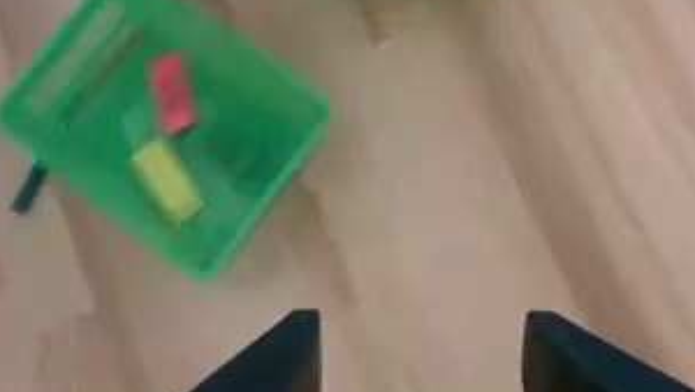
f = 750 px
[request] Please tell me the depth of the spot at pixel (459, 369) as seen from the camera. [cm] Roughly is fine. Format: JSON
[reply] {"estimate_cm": 41}
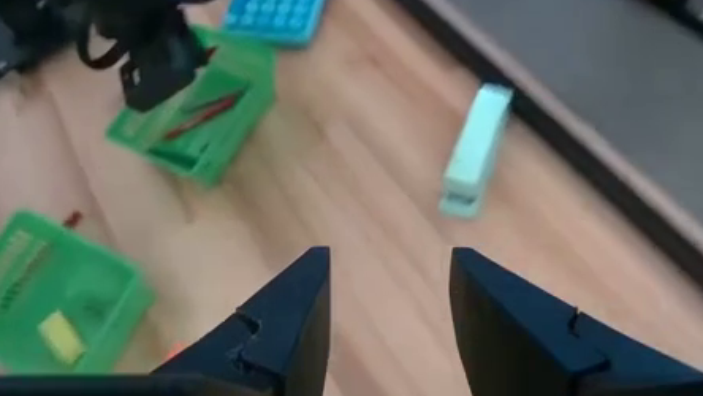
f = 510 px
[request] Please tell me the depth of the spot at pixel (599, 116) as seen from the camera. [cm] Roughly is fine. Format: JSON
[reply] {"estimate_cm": 141}
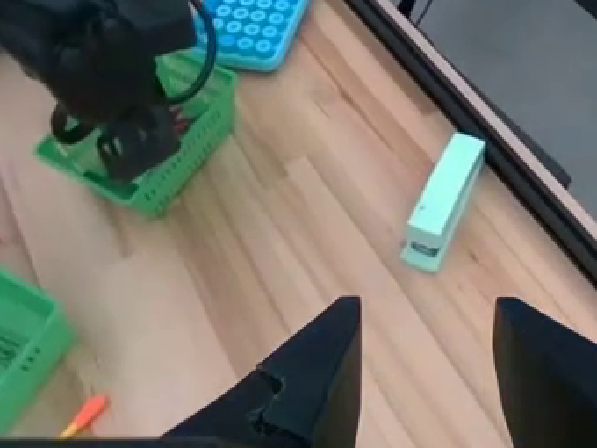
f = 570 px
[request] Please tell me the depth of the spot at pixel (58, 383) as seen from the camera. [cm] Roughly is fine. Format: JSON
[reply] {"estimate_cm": 47}
